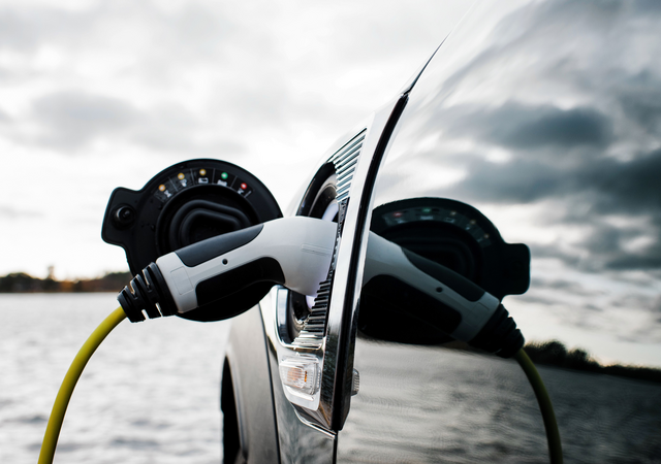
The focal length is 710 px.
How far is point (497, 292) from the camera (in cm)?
45.3
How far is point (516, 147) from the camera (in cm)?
44.6
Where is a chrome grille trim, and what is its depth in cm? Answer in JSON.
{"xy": [343, 191], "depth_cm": 62.1}
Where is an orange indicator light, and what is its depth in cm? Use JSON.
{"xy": [300, 374], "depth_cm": 60.0}
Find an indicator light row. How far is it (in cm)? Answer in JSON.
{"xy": [200, 179], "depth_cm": 79.3}
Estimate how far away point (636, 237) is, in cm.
38.8
